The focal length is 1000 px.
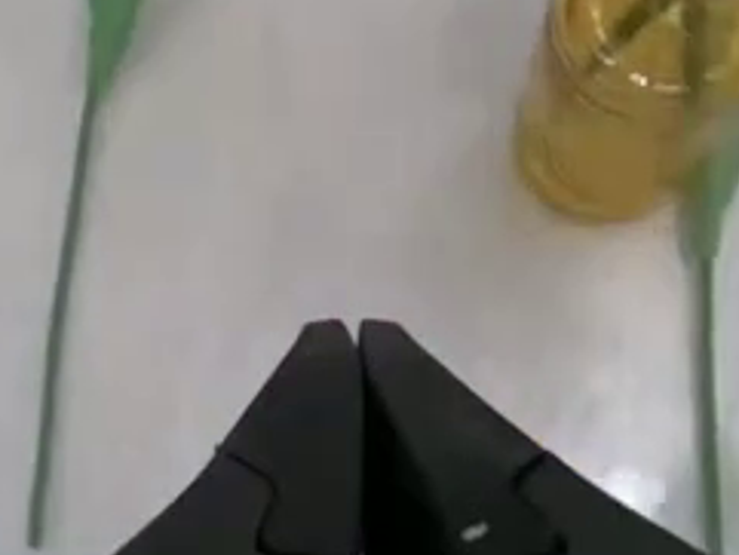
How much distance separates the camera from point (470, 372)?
355 millimetres

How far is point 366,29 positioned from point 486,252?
10.4cm

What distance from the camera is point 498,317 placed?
361mm

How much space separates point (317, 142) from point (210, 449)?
122 mm

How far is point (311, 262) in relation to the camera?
14.40 inches

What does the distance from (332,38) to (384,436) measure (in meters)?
0.33

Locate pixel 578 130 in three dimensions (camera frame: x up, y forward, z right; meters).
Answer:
(0.047, 0.324, 0.065)

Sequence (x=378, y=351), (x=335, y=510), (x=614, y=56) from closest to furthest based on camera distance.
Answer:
(x=335, y=510)
(x=378, y=351)
(x=614, y=56)

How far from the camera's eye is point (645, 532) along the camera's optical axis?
0.07 metres

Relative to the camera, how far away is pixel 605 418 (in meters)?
0.35

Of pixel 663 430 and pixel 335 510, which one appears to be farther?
pixel 663 430

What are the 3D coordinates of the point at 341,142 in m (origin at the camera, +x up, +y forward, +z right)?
(0.052, 0.381, -0.011)

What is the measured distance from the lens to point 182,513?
0.07m

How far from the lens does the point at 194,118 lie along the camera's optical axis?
1.253ft

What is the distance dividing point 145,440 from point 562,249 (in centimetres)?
16.3

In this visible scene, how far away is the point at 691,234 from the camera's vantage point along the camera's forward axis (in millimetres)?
374

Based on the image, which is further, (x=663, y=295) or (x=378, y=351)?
(x=663, y=295)

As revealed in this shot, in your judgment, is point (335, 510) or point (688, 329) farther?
point (688, 329)

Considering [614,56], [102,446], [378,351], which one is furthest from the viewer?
[102,446]

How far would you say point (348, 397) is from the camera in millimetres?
86

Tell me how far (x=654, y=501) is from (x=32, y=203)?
244 millimetres

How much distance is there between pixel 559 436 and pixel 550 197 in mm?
85

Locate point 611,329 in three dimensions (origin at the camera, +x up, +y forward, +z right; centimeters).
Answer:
(-1.7, 36.2, 8.3)
